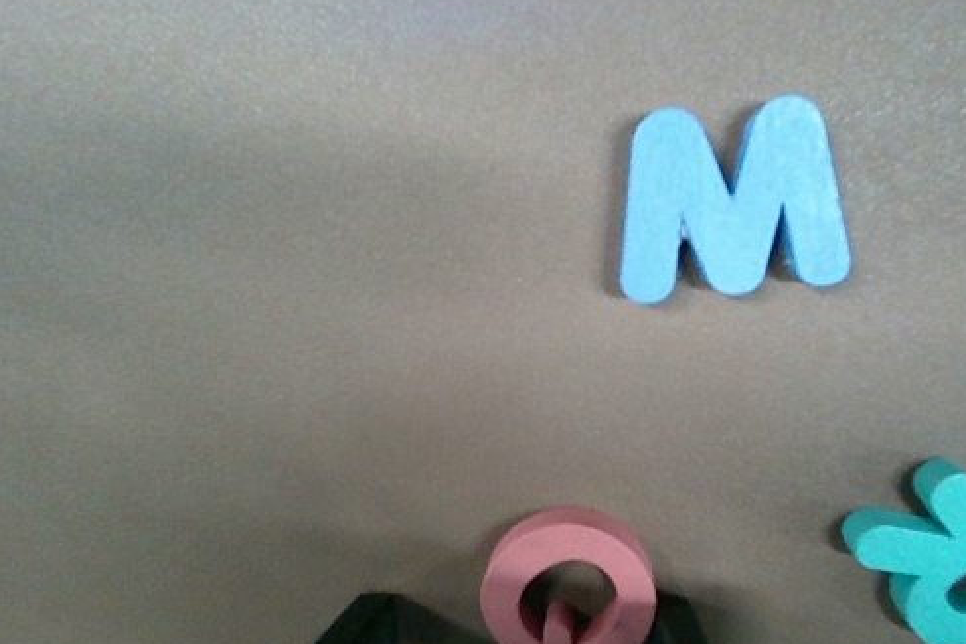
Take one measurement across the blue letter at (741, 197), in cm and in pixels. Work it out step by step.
True span ≈ 3.4 cm
Edges: (629, 208), (836, 188)
Apparent span = √((836 − 629)² + (208 − 188)²) = 208 px
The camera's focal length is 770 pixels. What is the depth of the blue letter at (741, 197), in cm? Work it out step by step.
Distance from the camera = focal length × true span ÷ apparent span = 770 × 3.4 ÷ 208 = 12.6 cm
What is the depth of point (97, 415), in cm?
14.1
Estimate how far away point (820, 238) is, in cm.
12.6
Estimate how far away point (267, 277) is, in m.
0.136
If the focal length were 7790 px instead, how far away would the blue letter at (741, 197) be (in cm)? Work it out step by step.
Distance from the camera = focal length × true span ÷ apparent span = 7790 × 3.4 ÷ 208 = 127.3 cm
